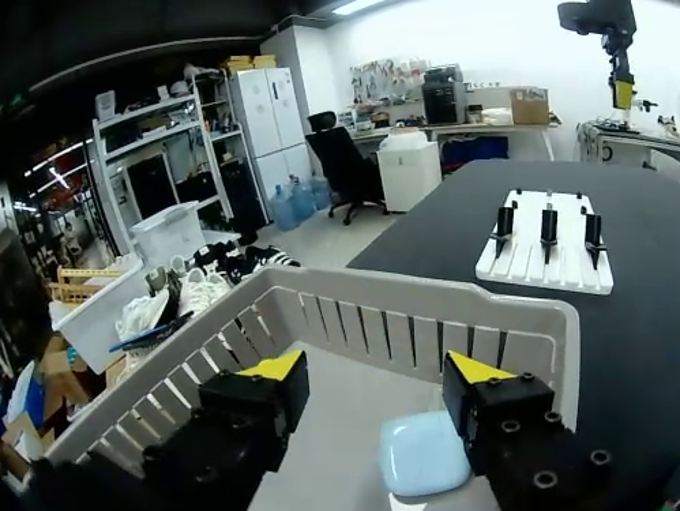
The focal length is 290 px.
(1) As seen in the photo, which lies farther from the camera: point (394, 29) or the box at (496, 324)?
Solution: Point (394, 29).
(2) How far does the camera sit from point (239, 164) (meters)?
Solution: About 3.069 m.
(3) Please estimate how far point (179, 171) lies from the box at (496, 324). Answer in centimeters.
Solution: About 348.0 cm.
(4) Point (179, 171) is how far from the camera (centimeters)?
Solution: About 284.2 cm.
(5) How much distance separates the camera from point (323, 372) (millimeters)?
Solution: About 232 mm.
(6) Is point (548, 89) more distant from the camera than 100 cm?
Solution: Yep.
